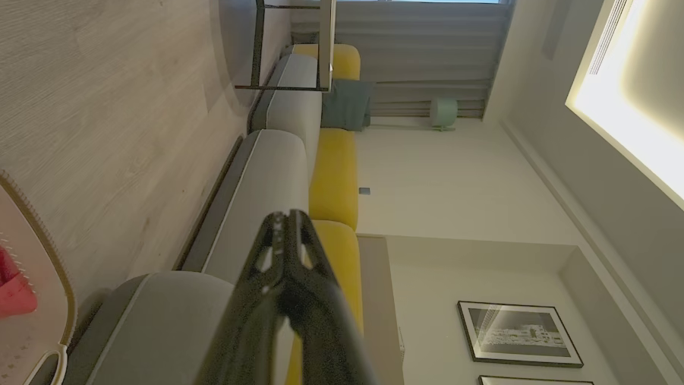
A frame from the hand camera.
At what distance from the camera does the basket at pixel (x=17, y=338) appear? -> Close to 0.4 metres.
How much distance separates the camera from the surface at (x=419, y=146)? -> Roughly 4.0 metres from the viewpoint.
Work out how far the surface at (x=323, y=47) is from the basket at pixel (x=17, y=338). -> Just about 1.6 metres.
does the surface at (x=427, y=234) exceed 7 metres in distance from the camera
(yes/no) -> no
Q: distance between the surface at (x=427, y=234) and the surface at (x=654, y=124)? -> Just about 1.8 metres.
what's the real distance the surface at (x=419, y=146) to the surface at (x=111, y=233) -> About 3.6 metres, straight-line.
